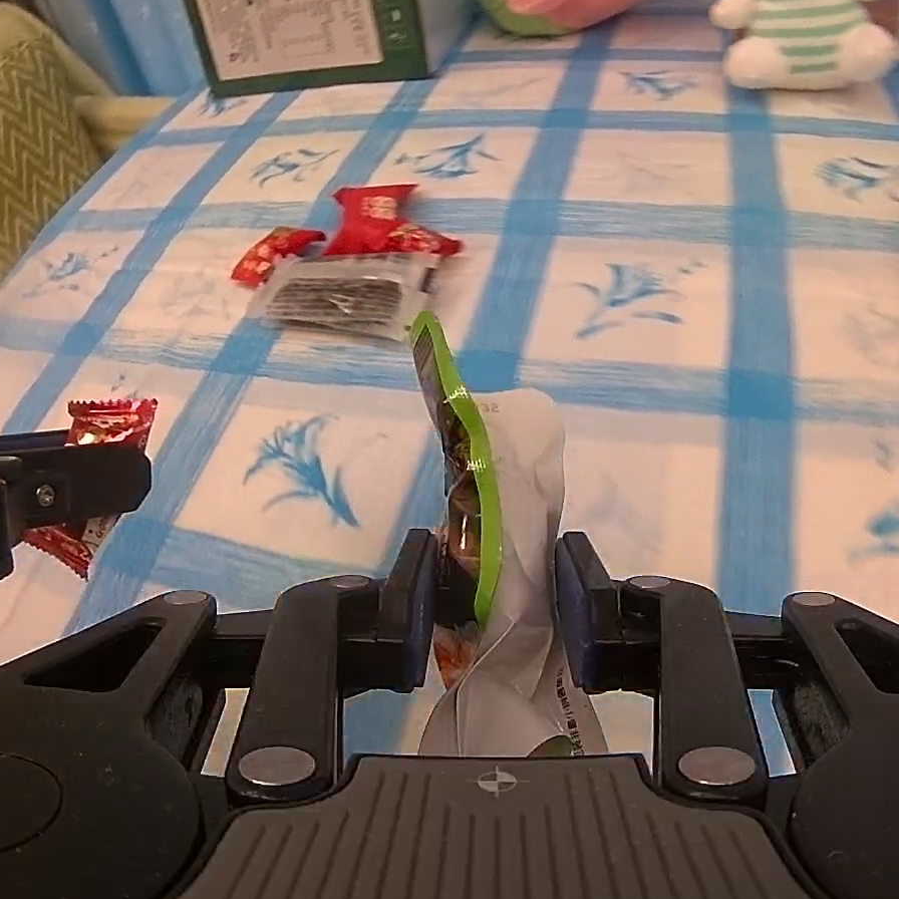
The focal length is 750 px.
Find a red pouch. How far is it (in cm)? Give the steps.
Location: (260, 258)
Edges: (234, 281), (306, 229)
Size in pixels = √((306 - 234)² + (281 - 229)²) = 89 px
True size ≈ 4.9 cm
Distance from the camera = focal length × true size / size in pixels = 750 × 4.9 / 89 = 41.3 cm
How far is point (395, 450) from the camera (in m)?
0.302
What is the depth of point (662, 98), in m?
0.474
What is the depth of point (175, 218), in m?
0.456
